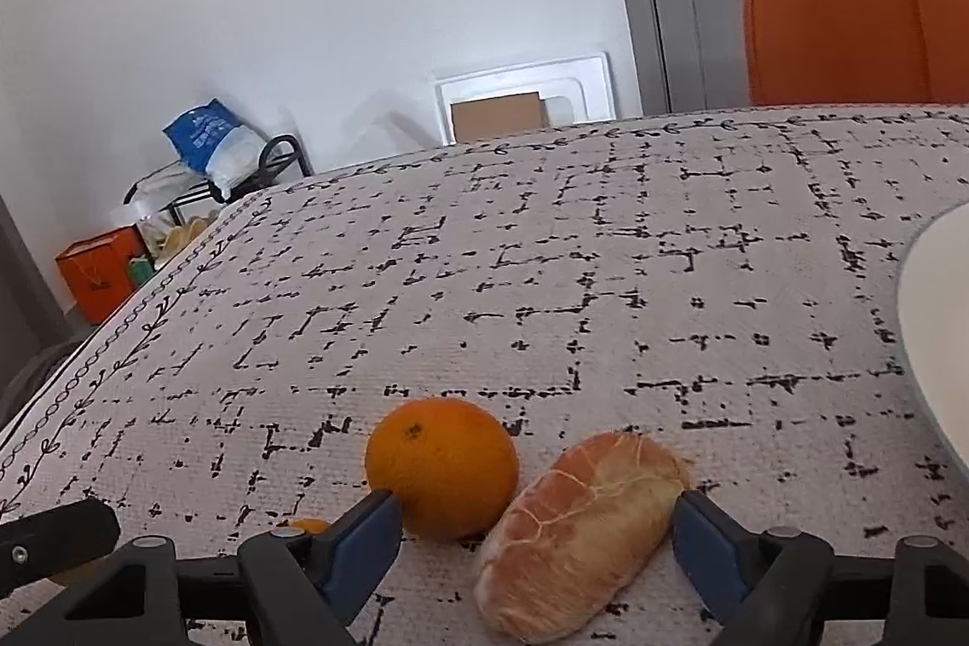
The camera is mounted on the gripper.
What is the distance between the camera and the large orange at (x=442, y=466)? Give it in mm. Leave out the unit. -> 160
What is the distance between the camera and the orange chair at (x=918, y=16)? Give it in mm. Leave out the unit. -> 542
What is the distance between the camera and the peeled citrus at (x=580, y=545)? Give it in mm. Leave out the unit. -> 148
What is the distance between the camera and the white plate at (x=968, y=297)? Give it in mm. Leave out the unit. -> 171
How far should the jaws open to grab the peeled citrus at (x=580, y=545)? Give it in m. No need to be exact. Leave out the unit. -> 0.04
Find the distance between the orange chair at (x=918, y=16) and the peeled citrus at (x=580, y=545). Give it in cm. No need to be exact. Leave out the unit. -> 71
